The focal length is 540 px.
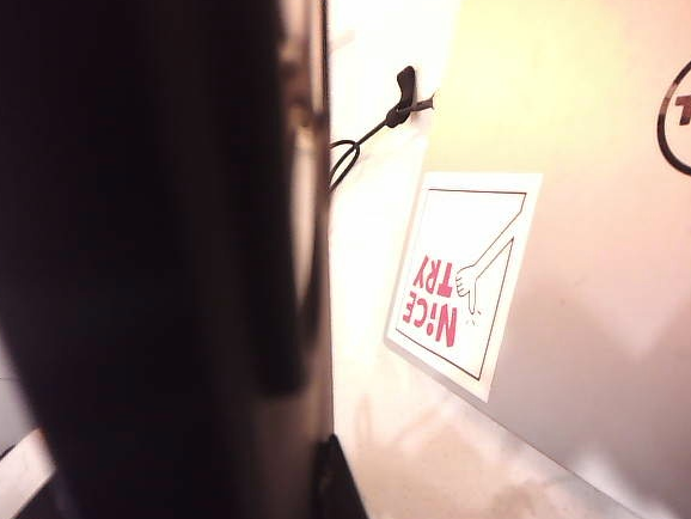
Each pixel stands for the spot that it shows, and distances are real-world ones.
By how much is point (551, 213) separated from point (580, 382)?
0.199 ft

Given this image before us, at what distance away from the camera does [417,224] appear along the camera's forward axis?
11.25 inches

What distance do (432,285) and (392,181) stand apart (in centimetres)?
12.8

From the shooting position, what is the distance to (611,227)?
172mm

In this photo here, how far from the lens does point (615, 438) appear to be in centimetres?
15.8

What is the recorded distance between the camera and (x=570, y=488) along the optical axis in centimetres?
19.5

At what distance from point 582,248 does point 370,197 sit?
9.19 inches

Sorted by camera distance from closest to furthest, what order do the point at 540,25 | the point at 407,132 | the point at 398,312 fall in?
the point at 540,25 < the point at 398,312 < the point at 407,132

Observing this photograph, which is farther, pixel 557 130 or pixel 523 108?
pixel 523 108

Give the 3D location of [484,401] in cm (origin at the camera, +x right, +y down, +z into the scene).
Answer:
(5.4, 5.5, 21.2)

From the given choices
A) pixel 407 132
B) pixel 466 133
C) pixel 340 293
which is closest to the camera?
pixel 466 133

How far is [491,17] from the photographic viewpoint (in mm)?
257

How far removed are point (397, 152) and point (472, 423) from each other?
0.195 metres

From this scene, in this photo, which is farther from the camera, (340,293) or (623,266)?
(340,293)

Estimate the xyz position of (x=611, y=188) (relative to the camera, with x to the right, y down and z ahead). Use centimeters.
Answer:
(8.6, -2.3, 17.4)

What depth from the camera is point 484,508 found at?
9.17 inches

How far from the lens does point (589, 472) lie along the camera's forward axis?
0.164m

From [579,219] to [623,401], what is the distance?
6.1 centimetres

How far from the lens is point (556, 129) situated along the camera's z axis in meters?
0.203

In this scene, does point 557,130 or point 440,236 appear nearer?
point 557,130

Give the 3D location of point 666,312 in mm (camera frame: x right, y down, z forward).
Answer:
(89, 15, 150)

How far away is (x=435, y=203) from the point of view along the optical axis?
0.273 m

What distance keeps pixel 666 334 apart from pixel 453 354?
0.322 feet
